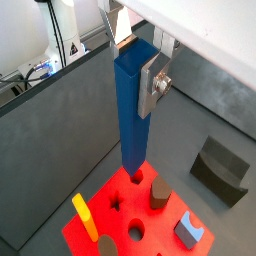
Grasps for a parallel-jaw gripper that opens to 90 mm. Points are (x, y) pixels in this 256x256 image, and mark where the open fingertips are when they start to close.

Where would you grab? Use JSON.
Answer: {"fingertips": [[145, 189], [172, 206]]}

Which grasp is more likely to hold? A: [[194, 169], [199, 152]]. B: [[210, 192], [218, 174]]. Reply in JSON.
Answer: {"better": "B", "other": "off_balance"}

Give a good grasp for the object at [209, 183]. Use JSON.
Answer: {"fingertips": [[219, 172], [223, 202]]}

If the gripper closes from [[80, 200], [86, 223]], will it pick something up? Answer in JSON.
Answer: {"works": false, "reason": "finger_hits_object"}

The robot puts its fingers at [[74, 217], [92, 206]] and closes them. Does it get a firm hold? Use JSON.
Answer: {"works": true}

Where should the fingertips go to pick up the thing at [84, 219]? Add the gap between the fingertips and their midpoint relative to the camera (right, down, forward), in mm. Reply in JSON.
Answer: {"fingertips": [[75, 225], [93, 206]], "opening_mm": 38, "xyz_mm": [-71, 116, 278]}

